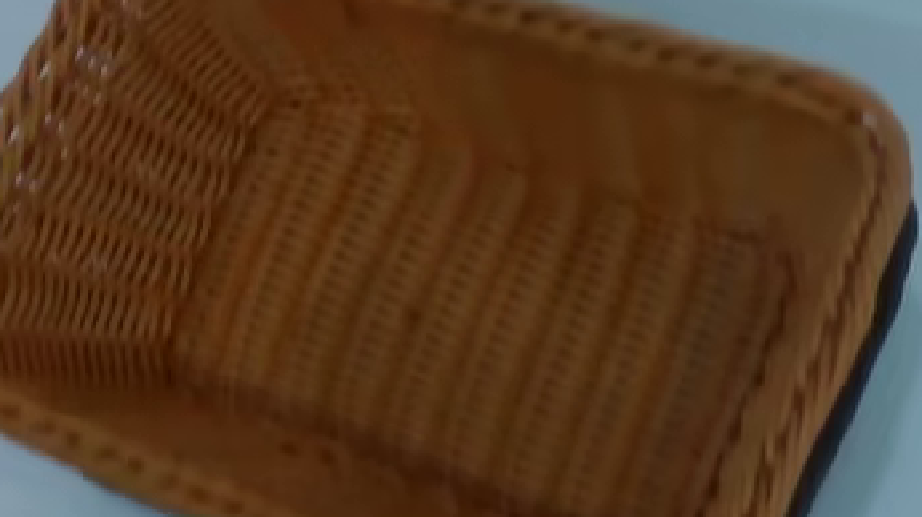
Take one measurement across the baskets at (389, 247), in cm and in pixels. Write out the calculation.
Real span ≈ 31.1 cm
Opposite edges: (7, 86), (839, 437)
Span in pixels = √((839 − 7)² + (437 − 86)²) = 903 px
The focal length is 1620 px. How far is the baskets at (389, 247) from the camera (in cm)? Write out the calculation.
Depth = focal length × real span ÷ span in pixels = 1620 × 31.1 ÷ 903 = 55.8 cm
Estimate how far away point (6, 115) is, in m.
0.566
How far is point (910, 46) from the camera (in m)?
0.652
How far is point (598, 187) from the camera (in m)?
0.601
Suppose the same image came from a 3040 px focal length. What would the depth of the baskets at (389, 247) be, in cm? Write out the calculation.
Depth = focal length × real span ÷ span in pixels = 3040 × 31.1 ÷ 903 = 104.7 cm
